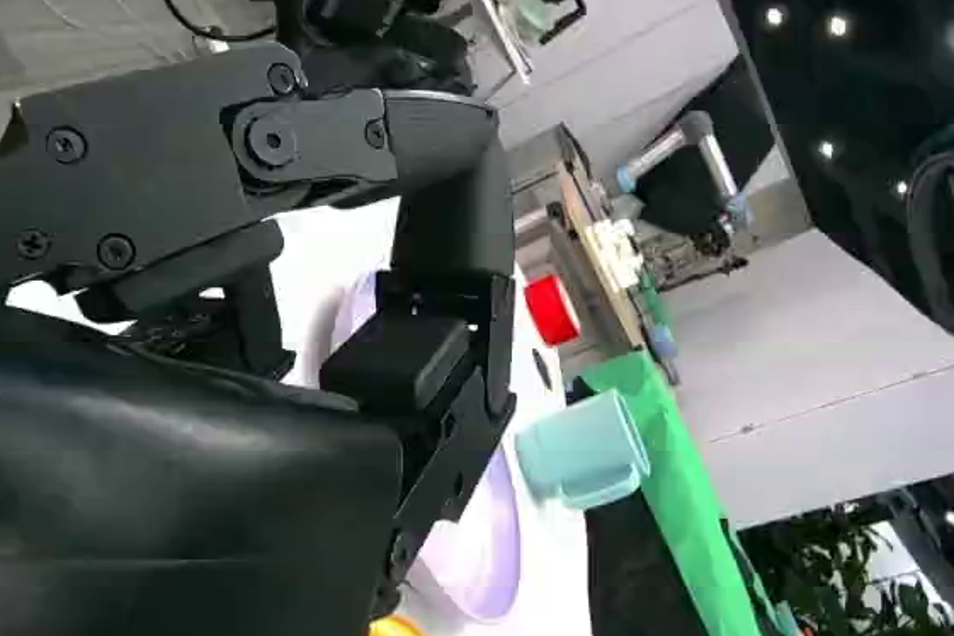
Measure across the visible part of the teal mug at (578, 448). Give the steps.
Physical span: about 8.9 cm
Opposite edges: (563, 409), (601, 506)
Apparent span = sqrt((601 - 563)^2 + (506 - 409)^2) = 104 px
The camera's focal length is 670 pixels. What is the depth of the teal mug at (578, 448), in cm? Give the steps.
Distance = focal length * physical span / apparent span = 670 * 8.9 / 104 = 57.3 cm
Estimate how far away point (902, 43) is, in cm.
332.8
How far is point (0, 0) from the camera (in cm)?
125.9
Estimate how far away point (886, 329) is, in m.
2.565
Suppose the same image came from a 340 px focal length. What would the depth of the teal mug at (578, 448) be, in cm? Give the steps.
Distance = focal length * physical span / apparent span = 340 * 8.9 / 104 = 29.1 cm
